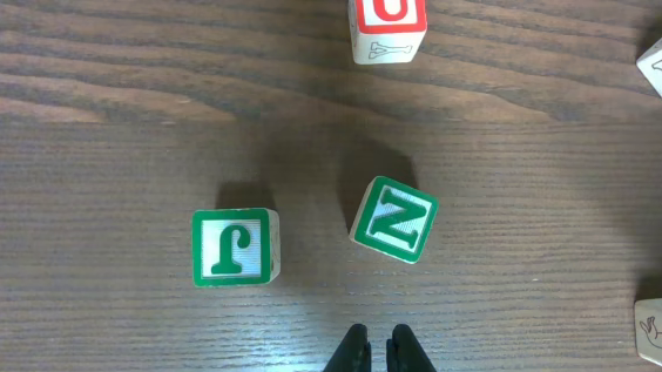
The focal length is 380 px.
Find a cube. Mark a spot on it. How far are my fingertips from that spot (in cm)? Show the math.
Where the fingertips would meet: pixel (372, 347), depth ≈ 9.5 cm
Cube: pixel (236, 234), depth ≈ 14.9 cm
Forward = object depth - fingertip depth = 14.9 - 9.5 = 5.4 cm
Right of the fingertips ≈ -5.4 cm
Down from the fingertips ≈ -2.5 cm
Straight-line distance = √(forward² + right² + down²) = √(5.4² + (-5.4)² + (-2.5)²) = 8.0 cm
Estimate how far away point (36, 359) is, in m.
0.166
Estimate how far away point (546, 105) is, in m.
0.200
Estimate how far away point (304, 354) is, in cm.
18.0
